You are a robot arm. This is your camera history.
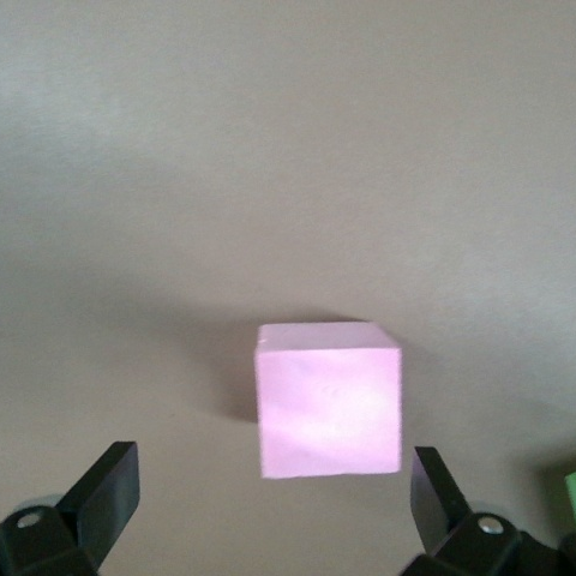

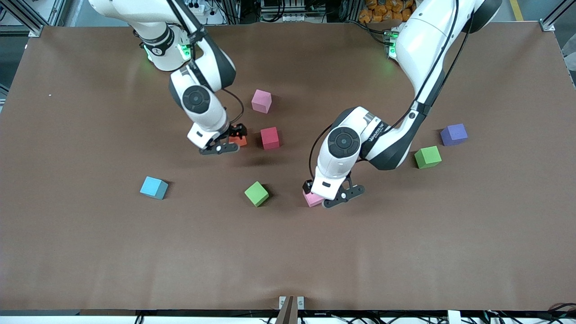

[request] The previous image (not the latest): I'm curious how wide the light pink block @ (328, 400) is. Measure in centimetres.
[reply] 6.3 cm wide.
